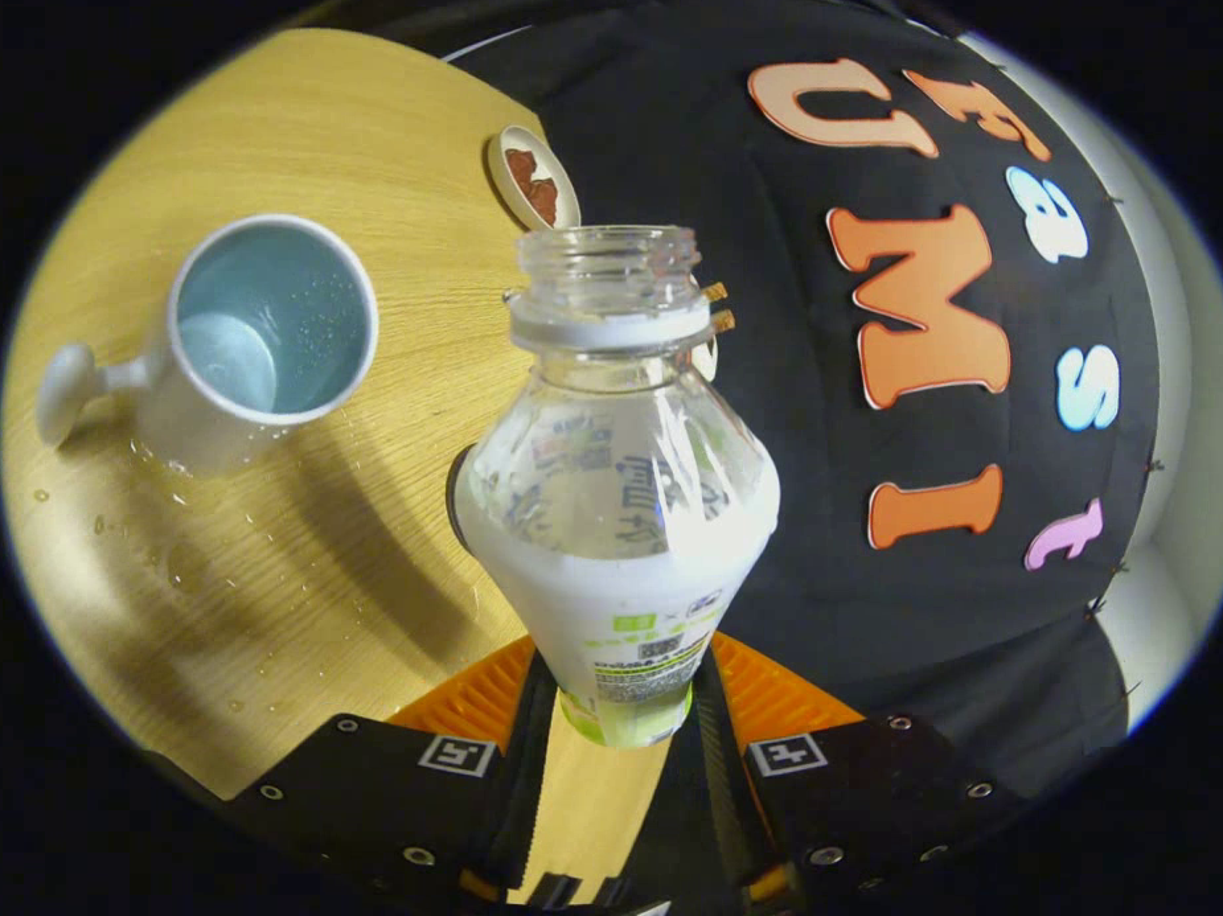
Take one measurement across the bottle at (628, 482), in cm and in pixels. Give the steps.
Physical size ≈ 5.8 cm
Endpoints: (479, 440), (777, 525)
Size in pixels = √((777 - 479)² + (525 - 440)²) = 310 px
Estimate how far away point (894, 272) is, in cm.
52.4
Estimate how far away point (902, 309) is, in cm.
54.2
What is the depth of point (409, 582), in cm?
23.6
